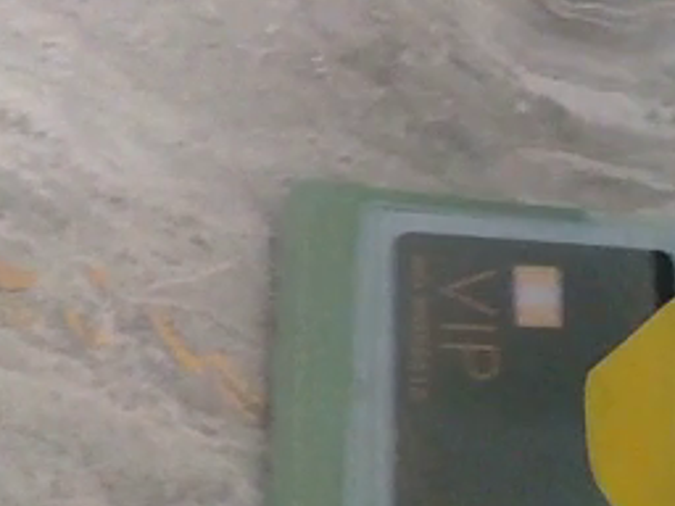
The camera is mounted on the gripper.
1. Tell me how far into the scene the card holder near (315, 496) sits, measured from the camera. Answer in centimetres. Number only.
17.8
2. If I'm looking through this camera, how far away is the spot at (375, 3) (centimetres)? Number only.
20.5
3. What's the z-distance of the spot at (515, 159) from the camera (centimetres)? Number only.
20.2
